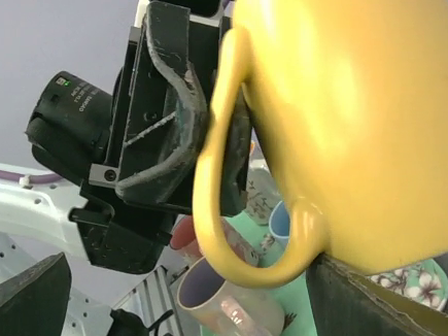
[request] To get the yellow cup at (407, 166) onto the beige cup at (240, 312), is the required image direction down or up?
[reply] down
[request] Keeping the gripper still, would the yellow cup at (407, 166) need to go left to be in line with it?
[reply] Yes.
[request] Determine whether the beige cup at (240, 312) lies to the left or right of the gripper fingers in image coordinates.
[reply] right
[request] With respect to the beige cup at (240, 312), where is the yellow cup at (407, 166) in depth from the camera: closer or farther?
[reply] closer
